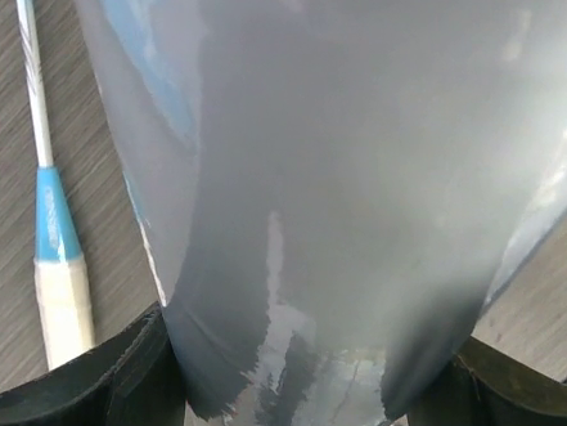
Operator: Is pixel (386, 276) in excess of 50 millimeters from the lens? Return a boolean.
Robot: True
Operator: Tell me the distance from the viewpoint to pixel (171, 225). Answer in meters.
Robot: It's roughly 0.075 meters from the lens.
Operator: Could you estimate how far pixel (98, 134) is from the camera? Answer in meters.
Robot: Close to 0.274 meters.
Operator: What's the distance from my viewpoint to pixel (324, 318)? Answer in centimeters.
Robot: Estimated at 7.4 centimeters.
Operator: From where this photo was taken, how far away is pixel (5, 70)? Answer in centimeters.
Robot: Pixel (5, 70) sits about 26.1 centimeters away.
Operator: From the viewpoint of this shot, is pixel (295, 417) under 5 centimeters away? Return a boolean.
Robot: False
